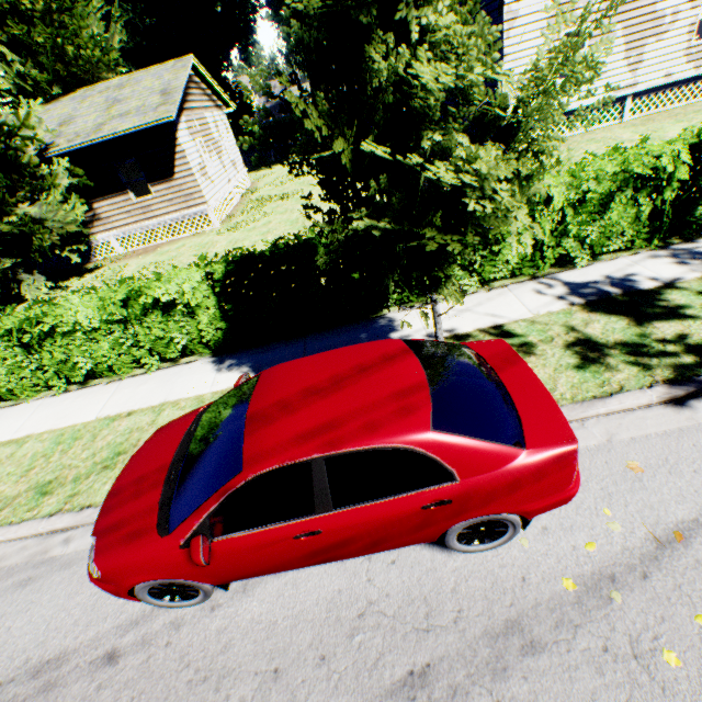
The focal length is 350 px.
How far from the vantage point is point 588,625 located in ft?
9.18

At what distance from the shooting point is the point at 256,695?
2930mm

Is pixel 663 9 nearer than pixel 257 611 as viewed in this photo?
No

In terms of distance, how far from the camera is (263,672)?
3039 mm

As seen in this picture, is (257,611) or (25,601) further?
(25,601)

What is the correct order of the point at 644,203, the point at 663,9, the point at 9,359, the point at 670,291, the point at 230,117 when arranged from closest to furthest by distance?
the point at 670,291 → the point at 644,203 → the point at 9,359 → the point at 663,9 → the point at 230,117

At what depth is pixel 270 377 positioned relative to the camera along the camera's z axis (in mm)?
3686

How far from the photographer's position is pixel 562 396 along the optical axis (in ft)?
14.6

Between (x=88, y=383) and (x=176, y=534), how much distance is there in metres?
6.23

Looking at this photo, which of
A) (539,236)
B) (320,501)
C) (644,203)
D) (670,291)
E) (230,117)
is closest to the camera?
(320,501)

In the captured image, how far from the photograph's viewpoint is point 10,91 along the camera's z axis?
17047 mm

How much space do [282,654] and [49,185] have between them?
16647 mm

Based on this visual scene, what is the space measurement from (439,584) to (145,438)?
488 centimetres

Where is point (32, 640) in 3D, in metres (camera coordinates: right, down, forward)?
(-3.37, 3.06, 3.71)

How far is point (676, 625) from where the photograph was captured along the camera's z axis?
268cm

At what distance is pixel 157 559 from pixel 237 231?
568 inches

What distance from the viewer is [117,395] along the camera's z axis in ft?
22.7

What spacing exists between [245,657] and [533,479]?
2989 mm

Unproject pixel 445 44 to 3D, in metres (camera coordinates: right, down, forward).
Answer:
(0.75, -2.43, 2.79)

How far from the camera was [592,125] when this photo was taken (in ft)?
50.9

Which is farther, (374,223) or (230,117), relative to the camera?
(230,117)

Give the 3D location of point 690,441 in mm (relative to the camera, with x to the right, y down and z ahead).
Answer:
(3633, 968, 3756)

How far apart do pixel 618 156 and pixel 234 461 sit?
7.98 meters
